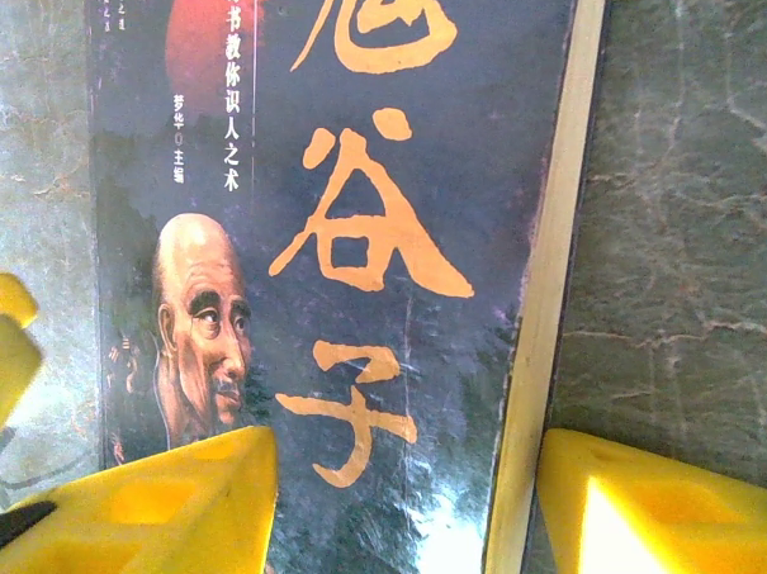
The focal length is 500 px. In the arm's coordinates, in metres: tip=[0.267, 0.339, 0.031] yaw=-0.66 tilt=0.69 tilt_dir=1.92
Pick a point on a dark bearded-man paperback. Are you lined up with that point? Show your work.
Dark bearded-man paperback: pixel (322, 137)
Spot straight below the gripper: (412, 452)
Gap right in the image ≈ -0.021 m
Gap up in the image ≈ 0.060 m
Image right, in the arm's axes = (cos(yaw), sin(yaw)) = (cos(-0.66), sin(-0.66)) = (0.790, -0.613)
Image up, in the arm's axes = (-sin(yaw), cos(yaw)) = (0.613, 0.790)
Move = gap right · image right + gap up · image up = -0.021 · (0.790, -0.613) + 0.060 · (0.613, 0.790) = (0.020, 0.060) m
New position = tip + move = (0.267, 0.339) + (0.020, 0.060) = (0.287, 0.399) m
Length of the move = √(0.020² + 0.060²) = 0.063 m
Lined up (within 0.02 m)? 0.063 ≥ 0.02, so no
